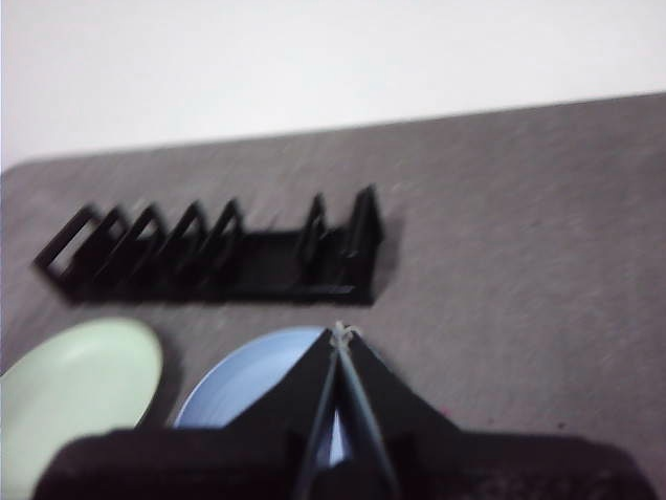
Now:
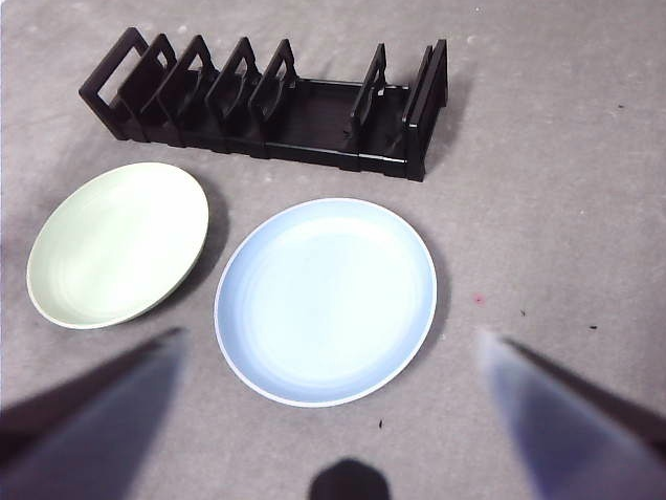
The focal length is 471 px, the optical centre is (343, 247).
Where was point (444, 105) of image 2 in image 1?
[382, 240]
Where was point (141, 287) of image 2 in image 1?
hidden
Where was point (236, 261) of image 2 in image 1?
[188, 410]
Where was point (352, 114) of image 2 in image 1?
[299, 257]
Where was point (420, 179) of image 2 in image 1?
[370, 305]
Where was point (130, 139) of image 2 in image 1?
[83, 303]
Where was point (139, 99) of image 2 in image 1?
[92, 265]
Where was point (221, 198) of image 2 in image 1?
[174, 348]
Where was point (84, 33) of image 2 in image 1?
[42, 218]
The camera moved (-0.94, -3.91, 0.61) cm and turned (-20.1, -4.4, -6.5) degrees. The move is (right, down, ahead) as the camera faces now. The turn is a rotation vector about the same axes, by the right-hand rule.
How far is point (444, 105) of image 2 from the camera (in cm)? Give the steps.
In image 1: (382, 240)
Lens distortion: small
Corrected for the turn = (382, 240) rotated by (20.1, 4.4, 6.5) degrees = (434, 73)
Parallax in y = 73 − 105 = -32 px
Pixels from centre = 73 − 247 = -174 px
Depth = (focal length × move down − pixels from centre × move ahead) ÷ parallax = (471 × (-3.91) − (-174) × 0.61) ÷ (-32) = (-1841.61 − (-106.14)) ÷ (-32) = -1735.47 ÷ (-32) = 54.2 cm
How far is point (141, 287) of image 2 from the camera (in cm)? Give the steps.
In image 1: hidden, so can't triangulate
Depth by eye ≈ 48.9 cm
